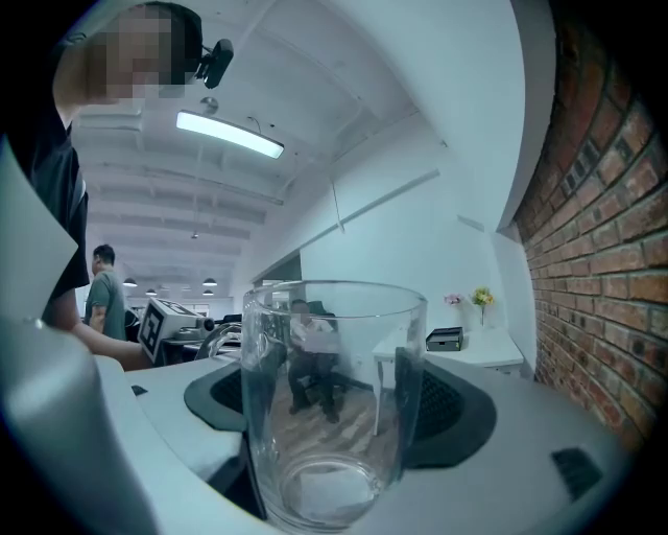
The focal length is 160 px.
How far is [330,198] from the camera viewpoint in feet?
6.861

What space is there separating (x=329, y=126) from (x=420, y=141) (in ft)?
3.632

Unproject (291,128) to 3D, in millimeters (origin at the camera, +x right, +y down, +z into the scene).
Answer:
(-552, -1771, 1541)

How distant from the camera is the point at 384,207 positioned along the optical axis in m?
1.566

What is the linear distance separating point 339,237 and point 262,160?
6.203 ft

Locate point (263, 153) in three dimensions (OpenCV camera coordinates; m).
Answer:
(-0.825, -1.330, 1.466)

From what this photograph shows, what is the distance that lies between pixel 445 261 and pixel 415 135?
1.329m

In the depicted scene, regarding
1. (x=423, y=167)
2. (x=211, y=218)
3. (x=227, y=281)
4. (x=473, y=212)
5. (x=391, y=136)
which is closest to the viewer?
(x=473, y=212)

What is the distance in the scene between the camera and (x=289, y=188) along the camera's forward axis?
9.776 ft

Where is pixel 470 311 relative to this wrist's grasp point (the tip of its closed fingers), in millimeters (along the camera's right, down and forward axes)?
(1028, 269, 855)

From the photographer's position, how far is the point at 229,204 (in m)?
3.158

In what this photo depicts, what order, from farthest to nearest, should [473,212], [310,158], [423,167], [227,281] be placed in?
[227,281] → [310,158] → [423,167] → [473,212]

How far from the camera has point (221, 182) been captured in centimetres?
219.0

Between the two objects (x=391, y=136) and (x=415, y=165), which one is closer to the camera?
(x=415, y=165)

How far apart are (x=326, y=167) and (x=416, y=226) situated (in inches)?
67.67

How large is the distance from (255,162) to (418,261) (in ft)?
9.384

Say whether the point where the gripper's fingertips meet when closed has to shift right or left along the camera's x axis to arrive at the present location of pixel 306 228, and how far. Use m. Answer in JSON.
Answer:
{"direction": "left", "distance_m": 0.469}

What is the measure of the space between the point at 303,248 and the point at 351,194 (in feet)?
3.973

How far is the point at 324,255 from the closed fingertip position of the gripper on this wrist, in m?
2.122

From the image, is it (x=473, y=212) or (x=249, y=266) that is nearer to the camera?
(x=473, y=212)

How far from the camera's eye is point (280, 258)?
307.7cm

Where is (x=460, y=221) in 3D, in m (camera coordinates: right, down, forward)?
(1.007, -0.391, 1.045)

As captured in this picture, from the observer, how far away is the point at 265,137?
1.285 m

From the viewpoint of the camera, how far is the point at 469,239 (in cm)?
100.1

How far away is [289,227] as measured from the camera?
9.436 feet

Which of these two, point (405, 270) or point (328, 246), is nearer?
point (405, 270)

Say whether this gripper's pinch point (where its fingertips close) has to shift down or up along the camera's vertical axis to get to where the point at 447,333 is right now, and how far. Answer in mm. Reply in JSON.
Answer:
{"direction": "down", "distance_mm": 355}
